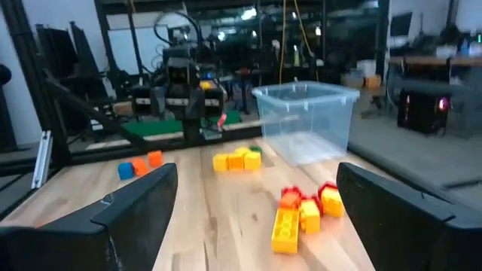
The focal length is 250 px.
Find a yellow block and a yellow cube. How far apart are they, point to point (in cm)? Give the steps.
Yellow block: at (283, 237), depth ≈ 31.3 cm
Yellow cube: at (251, 156), depth ≈ 54.4 cm
Offset in the image plane ≈ 8.8 cm
Depth offset = 54.4 − 31.3 = 23.1 cm
Total distance = √(offset in the image plane² + depth offset²) = √(8.8² + 23.1²) = 24.7 cm
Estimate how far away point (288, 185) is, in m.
0.470
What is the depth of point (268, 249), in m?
0.323
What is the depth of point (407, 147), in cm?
266.1
